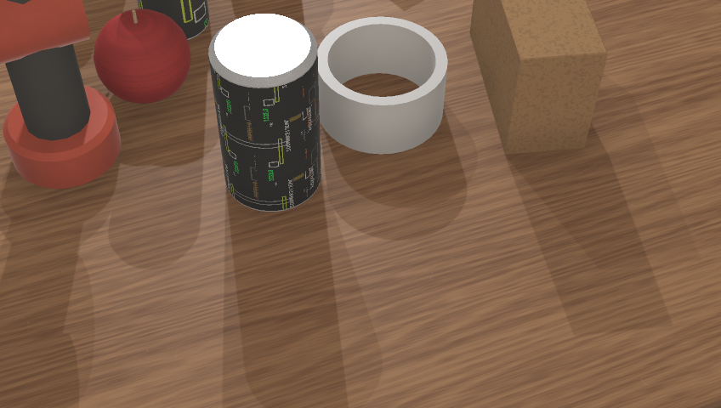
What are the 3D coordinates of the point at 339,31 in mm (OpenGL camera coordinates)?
(-15, 124, -754)

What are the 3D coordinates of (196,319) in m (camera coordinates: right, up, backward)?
(-0.101, -0.071, -0.650)

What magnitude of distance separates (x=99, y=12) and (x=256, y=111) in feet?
0.898

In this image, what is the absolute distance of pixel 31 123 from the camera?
0.693 meters

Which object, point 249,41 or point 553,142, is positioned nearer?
point 249,41

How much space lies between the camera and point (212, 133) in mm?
753

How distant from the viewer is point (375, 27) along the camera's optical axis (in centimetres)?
76.2

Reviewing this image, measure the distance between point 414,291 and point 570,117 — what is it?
0.169 metres

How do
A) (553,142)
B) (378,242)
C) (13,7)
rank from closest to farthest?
(13,7)
(378,242)
(553,142)

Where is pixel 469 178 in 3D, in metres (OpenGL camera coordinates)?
(0.076, 0.017, -0.727)

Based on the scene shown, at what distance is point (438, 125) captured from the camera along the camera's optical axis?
0.758 metres

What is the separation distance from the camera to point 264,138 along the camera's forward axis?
648 millimetres

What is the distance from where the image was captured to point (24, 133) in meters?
0.703

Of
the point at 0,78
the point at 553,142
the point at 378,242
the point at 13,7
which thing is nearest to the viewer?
the point at 13,7

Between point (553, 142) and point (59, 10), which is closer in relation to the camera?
point (59, 10)

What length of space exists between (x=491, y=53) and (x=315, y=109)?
16.4 centimetres

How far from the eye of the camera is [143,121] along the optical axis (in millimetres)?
761

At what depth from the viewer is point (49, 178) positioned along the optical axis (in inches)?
27.77

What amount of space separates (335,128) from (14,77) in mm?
217

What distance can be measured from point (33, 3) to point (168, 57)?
0.433ft

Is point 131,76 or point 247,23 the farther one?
point 131,76

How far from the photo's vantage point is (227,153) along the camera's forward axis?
676 mm
